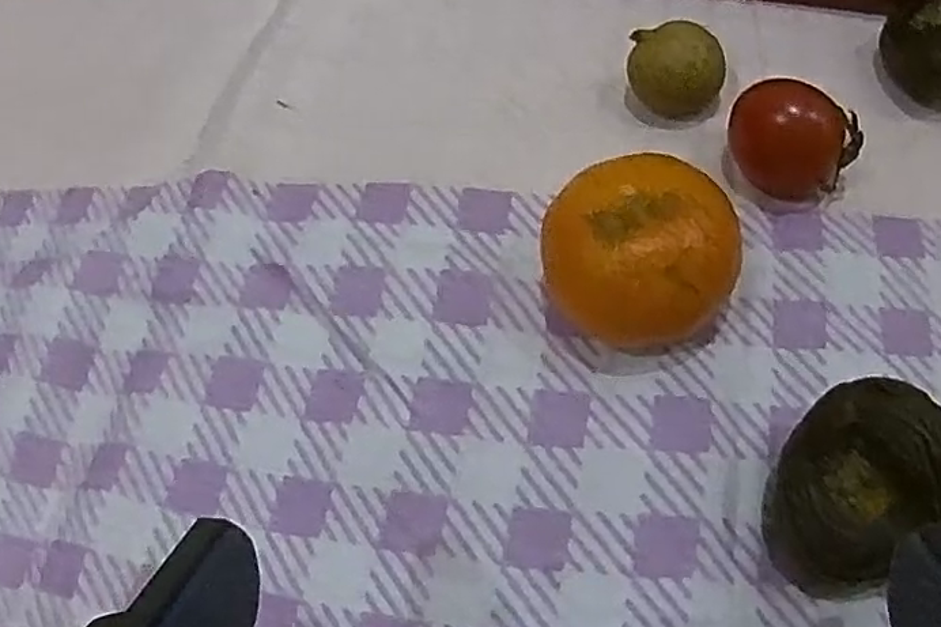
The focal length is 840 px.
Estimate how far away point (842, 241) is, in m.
0.198
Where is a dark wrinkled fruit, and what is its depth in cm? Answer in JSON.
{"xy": [873, 467], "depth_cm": 14.5}
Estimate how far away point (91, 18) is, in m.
0.267
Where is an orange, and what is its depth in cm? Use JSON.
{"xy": [638, 240], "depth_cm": 16.5}
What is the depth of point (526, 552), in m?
0.164
